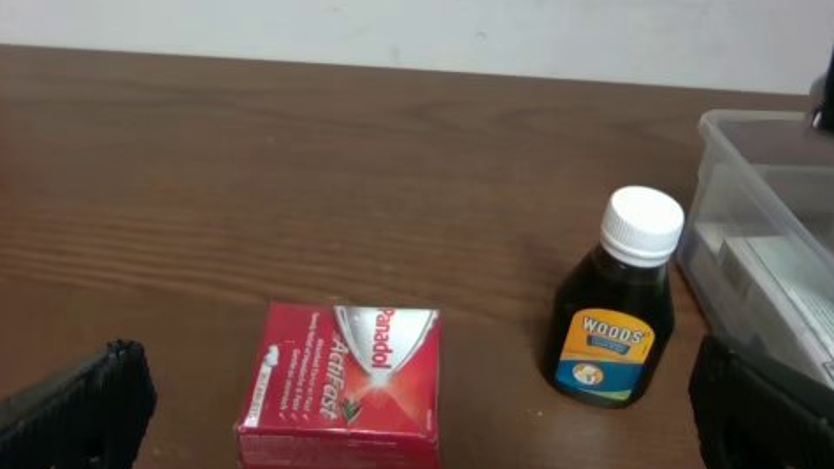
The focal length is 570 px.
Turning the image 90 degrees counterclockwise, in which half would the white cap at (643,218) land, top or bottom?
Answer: top
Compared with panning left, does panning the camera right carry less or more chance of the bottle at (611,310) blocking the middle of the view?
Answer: more
